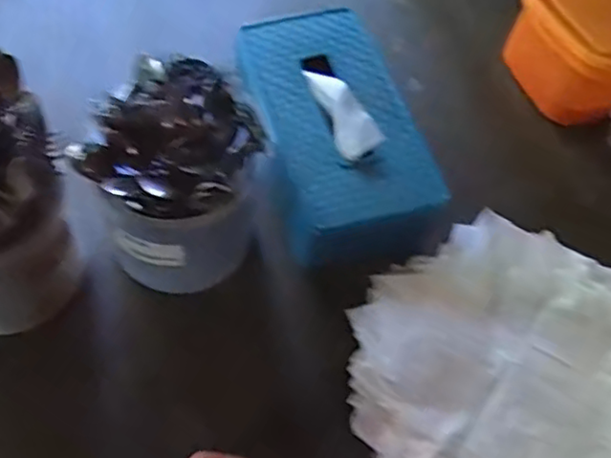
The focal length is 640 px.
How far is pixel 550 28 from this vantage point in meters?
0.683

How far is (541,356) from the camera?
54.3cm

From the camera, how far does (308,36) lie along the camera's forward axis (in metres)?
0.615

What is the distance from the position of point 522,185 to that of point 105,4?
51.0cm

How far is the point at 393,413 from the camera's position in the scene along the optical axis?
1.603 ft

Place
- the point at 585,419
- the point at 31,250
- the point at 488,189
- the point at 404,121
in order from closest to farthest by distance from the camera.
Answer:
the point at 31,250 < the point at 585,419 < the point at 404,121 < the point at 488,189

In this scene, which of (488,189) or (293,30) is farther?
(488,189)

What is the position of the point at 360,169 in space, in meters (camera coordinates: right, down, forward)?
(0.044, -0.049, 0.547)

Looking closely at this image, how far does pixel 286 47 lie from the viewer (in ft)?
1.980

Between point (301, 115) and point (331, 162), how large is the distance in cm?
6.3

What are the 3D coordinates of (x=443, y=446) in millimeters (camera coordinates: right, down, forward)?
(96, 157, 479)

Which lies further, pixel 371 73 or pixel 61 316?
pixel 371 73

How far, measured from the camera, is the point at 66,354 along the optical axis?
50.6 centimetres

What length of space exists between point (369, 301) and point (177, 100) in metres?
0.220

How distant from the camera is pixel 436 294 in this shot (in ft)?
1.799

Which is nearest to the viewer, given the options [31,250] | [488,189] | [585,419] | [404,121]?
[31,250]

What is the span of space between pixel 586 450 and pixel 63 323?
0.417 meters

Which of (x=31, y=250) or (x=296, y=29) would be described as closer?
(x=31, y=250)

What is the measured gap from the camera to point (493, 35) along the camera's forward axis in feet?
2.484

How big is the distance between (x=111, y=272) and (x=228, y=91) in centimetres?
20.3

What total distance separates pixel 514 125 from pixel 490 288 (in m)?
0.228

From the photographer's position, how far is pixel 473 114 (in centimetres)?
71.4

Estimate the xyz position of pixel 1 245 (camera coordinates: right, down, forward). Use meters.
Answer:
(-0.210, 0.011, 0.414)
